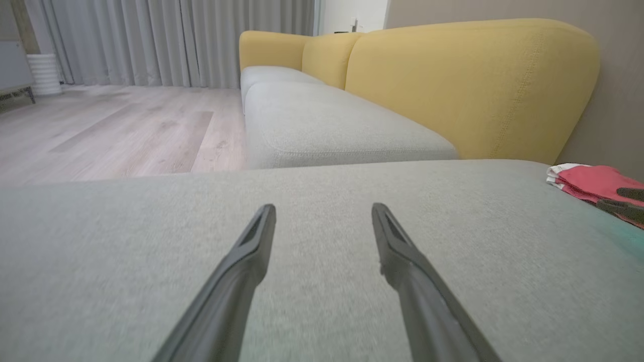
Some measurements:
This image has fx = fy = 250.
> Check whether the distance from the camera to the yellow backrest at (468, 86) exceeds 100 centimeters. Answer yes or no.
no
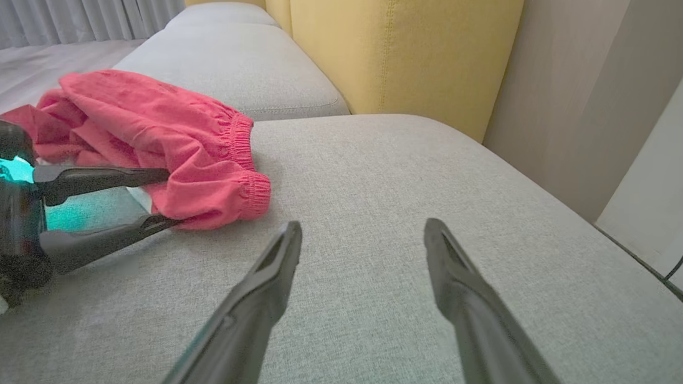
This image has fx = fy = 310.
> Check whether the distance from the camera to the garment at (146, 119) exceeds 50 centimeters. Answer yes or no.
no
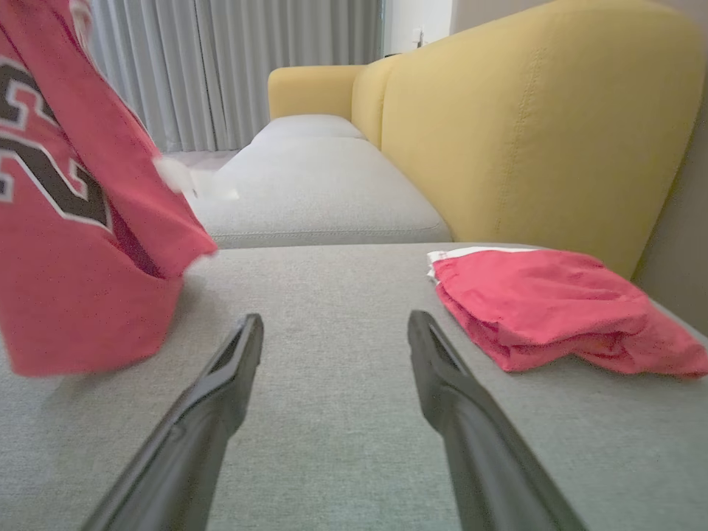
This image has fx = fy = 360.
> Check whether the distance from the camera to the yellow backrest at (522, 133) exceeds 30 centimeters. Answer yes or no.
yes
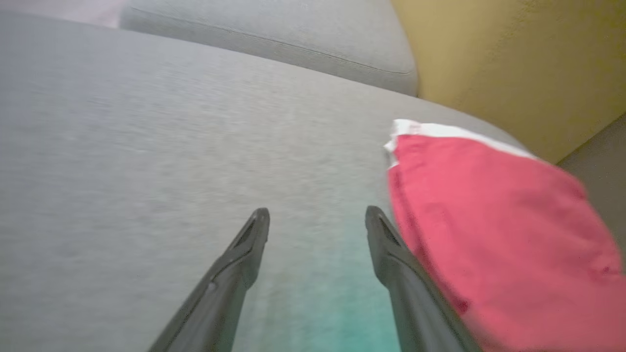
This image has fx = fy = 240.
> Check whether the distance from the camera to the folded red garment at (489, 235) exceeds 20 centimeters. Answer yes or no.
no
